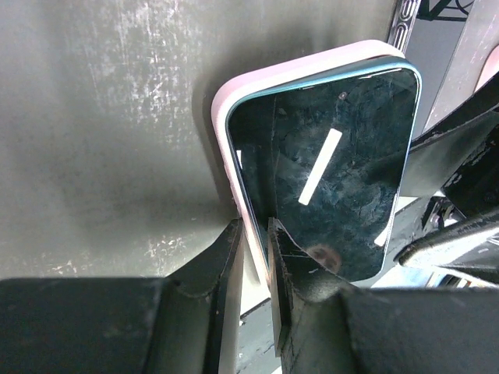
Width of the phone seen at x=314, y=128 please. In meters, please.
0.077 meters
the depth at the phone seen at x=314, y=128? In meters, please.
0.118 meters
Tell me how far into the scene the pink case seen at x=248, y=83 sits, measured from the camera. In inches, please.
4.1 inches
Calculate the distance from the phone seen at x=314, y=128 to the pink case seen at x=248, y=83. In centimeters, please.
3.2 centimeters
